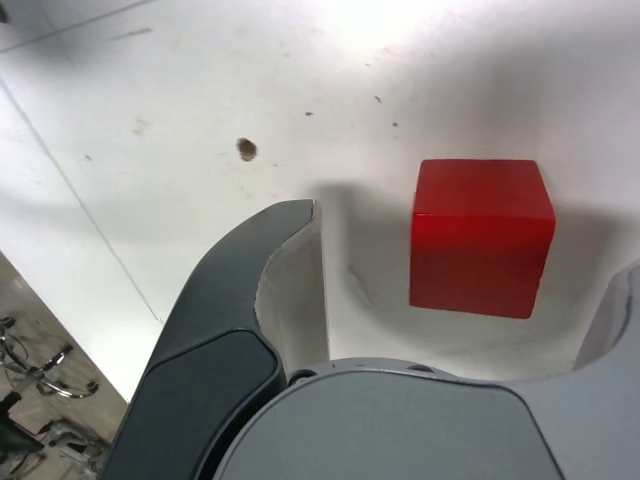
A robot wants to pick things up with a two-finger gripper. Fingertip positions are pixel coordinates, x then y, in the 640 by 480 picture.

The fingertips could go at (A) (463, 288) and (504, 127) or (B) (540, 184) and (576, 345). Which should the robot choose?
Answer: A

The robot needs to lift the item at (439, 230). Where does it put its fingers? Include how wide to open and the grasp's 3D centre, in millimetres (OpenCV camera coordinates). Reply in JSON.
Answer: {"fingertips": [[387, 216], [565, 224]], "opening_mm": 63, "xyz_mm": [58, -8, 146]}

